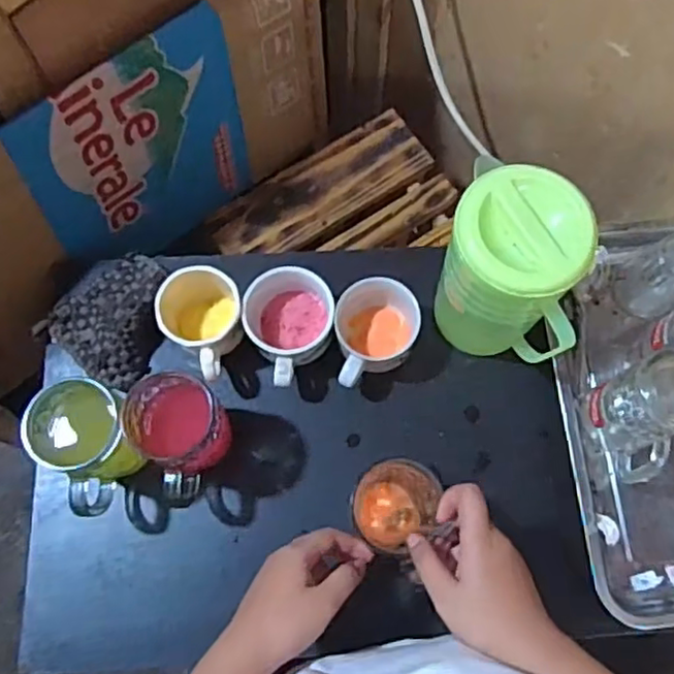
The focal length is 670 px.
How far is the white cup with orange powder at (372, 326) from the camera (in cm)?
66.5
